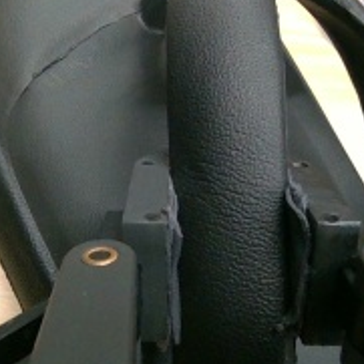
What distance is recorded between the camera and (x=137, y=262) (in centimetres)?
7.3

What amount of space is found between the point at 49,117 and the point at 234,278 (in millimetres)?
63

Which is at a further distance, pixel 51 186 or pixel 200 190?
pixel 51 186

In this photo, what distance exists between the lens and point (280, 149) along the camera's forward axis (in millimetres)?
84

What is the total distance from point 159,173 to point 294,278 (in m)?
0.03

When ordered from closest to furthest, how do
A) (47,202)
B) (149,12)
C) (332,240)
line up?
(332,240) < (47,202) < (149,12)

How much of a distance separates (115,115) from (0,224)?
0.151ft

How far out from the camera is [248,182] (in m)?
0.08

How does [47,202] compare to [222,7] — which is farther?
[47,202]

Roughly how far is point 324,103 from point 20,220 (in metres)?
0.18

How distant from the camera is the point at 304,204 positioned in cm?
8.2

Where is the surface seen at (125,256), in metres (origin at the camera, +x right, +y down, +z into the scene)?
(-0.009, 0.012, 0.071)

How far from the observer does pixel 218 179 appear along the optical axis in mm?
80

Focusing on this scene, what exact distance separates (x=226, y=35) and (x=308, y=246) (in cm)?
4.1

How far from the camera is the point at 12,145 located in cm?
10.2

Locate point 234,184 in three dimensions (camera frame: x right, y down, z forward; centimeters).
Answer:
(0.9, 0.0, 8.0)

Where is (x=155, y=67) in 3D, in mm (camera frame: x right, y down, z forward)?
(-8, -36, 136)

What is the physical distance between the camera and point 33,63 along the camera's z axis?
0.366 ft

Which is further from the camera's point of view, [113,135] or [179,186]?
[113,135]

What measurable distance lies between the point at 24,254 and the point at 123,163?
3.8 cm

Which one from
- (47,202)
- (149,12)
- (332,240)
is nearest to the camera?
(332,240)

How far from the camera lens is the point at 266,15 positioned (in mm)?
85

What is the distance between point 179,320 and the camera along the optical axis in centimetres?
8.0
